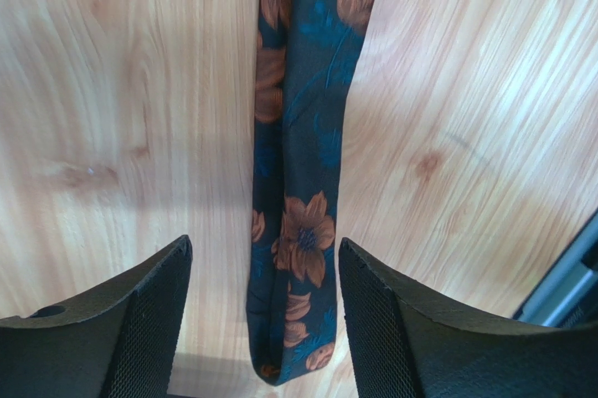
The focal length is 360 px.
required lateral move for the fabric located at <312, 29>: right
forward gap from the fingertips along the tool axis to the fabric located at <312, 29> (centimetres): 5.9
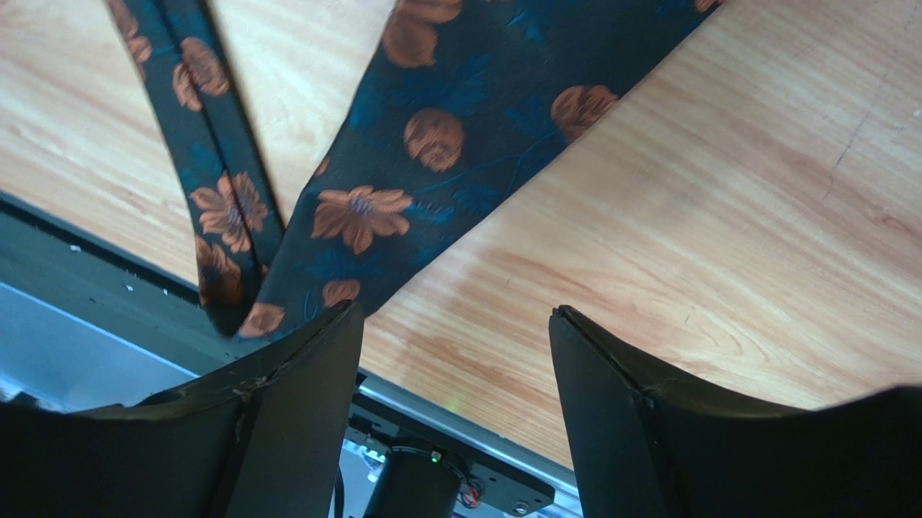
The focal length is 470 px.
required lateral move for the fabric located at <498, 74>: right
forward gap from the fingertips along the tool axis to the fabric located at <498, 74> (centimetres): 5.8
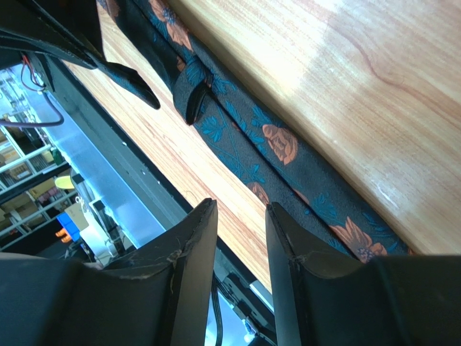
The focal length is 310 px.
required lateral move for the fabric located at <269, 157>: right
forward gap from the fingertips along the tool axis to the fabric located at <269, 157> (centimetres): 3.1
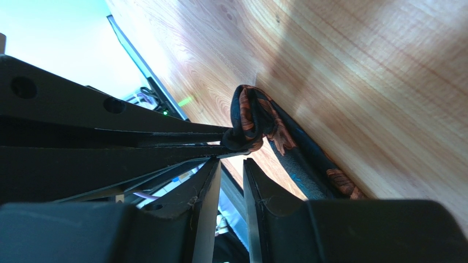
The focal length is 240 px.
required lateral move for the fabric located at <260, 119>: right
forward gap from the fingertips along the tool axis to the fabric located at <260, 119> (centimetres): 1.0
